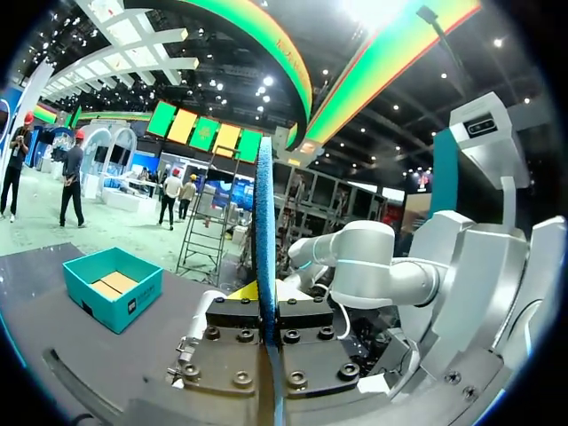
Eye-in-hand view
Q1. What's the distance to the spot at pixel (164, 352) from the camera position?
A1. 0.38 meters

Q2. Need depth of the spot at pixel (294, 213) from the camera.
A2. 2.42 meters

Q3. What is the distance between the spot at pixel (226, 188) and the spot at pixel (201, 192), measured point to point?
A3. 0.39 meters

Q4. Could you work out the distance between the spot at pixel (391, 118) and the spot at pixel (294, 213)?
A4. 4.65 meters

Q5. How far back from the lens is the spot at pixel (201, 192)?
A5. 2.52 meters

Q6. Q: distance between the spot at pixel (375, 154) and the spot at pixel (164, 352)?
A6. 7.81 meters

